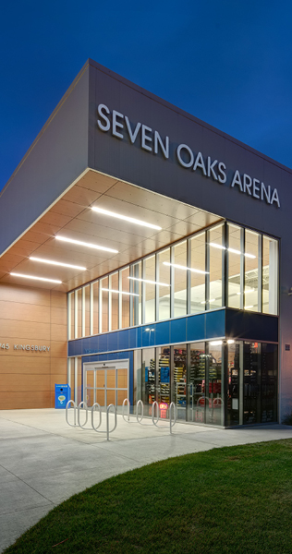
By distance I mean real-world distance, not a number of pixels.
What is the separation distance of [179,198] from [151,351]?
6551 millimetres

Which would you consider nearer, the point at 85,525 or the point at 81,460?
the point at 85,525

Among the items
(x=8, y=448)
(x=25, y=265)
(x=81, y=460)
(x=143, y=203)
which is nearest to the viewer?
(x=81, y=460)

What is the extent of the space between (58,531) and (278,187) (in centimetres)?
1357

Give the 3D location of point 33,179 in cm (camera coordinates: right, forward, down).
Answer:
(-359, 1405, -312)

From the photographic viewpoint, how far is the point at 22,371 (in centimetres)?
2191

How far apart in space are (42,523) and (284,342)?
1171 cm

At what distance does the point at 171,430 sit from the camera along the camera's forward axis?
11.4m

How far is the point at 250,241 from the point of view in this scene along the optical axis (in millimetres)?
14398

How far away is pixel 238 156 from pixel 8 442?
1050 centimetres

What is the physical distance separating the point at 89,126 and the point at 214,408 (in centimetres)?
858

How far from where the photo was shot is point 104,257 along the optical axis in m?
17.9

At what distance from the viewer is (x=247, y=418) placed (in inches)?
521

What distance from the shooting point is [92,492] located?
18.6 ft

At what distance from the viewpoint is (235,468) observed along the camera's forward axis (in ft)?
23.4

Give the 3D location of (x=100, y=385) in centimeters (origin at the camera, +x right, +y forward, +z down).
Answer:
(-213, 2048, 506)

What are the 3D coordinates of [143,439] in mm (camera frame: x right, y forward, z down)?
(-54, 10344, 3820)

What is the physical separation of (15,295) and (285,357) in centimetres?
1372

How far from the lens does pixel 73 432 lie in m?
11.7

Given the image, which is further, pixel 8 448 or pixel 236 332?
pixel 236 332

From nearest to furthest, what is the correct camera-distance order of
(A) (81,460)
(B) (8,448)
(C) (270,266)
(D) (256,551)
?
(D) (256,551), (A) (81,460), (B) (8,448), (C) (270,266)

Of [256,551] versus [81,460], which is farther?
[81,460]

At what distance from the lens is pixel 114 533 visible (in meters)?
4.36
